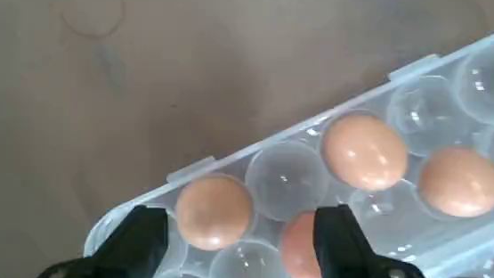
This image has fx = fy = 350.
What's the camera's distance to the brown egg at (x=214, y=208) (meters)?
0.191 meters
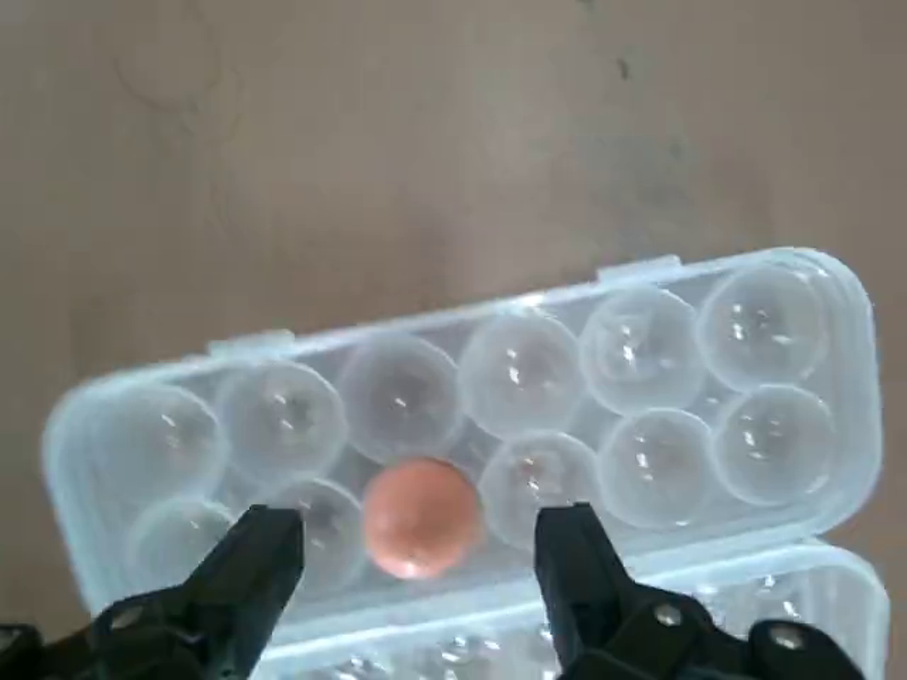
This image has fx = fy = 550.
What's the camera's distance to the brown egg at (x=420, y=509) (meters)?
0.196 meters
